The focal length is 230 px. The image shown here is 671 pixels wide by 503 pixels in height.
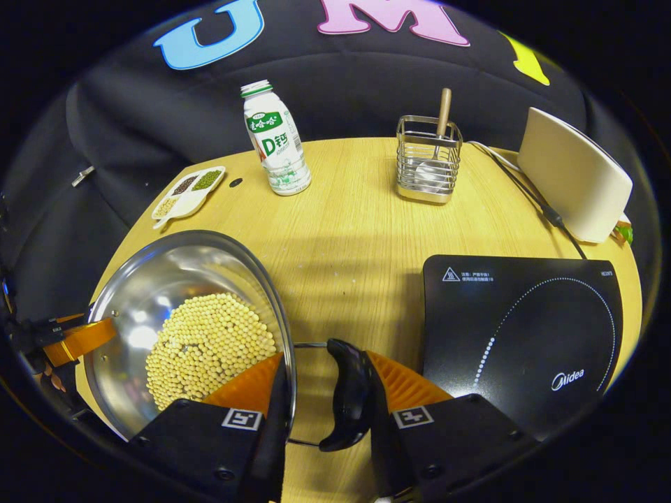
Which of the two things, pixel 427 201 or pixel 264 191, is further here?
pixel 264 191

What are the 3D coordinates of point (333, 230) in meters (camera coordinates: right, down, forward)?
(-0.003, -0.029, 0.267)

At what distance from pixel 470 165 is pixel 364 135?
31.7 centimetres

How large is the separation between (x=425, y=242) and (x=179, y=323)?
29.2 cm

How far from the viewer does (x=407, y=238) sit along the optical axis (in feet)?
0.80

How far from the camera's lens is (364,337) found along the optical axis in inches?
7.11

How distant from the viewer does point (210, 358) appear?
0.17 m

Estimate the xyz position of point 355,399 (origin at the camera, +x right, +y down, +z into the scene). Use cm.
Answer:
(1.0, 7.6, 8.2)

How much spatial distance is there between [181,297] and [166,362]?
0.09 metres

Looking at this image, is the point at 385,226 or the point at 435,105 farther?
the point at 435,105

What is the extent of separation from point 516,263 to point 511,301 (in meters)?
0.04

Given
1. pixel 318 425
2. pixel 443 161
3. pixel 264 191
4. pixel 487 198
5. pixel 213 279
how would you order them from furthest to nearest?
pixel 264 191 → pixel 487 198 → pixel 443 161 → pixel 213 279 → pixel 318 425

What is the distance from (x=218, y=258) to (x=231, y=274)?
2.1 cm

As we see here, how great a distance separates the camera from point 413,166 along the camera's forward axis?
245mm

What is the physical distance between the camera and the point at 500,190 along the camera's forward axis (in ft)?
0.92

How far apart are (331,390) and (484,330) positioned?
0.13 metres

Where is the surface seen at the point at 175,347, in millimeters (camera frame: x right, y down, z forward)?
(-169, 115, 173)

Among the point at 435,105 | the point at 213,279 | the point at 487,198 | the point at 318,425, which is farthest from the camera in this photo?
the point at 435,105

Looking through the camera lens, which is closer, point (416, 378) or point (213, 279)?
point (416, 378)

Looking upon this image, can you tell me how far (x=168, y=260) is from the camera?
190 millimetres

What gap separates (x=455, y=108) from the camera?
413mm

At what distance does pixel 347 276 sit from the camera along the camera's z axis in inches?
8.80

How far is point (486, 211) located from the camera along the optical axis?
0.25m
